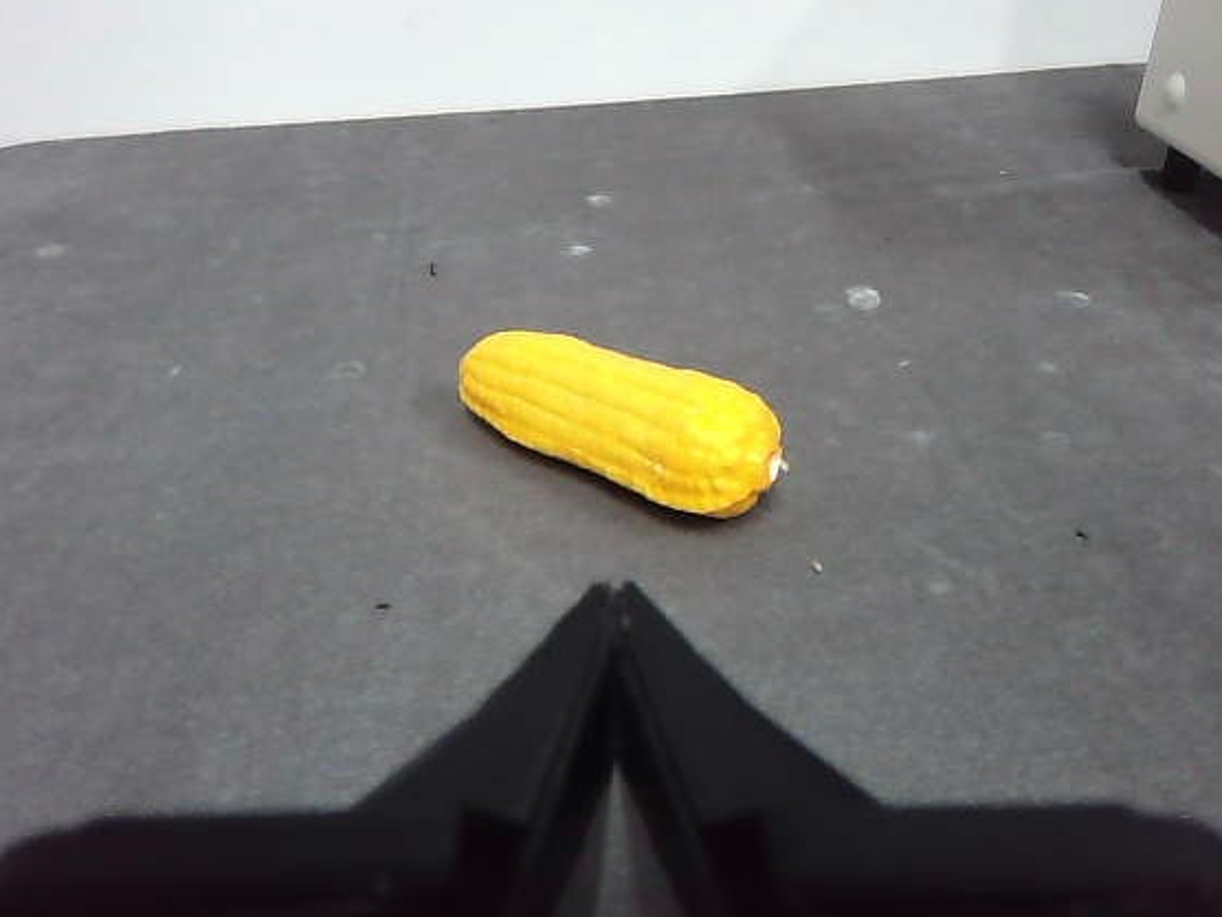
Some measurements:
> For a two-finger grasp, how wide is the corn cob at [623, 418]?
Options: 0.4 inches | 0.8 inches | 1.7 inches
1.7 inches
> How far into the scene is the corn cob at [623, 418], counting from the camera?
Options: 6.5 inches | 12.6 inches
12.6 inches
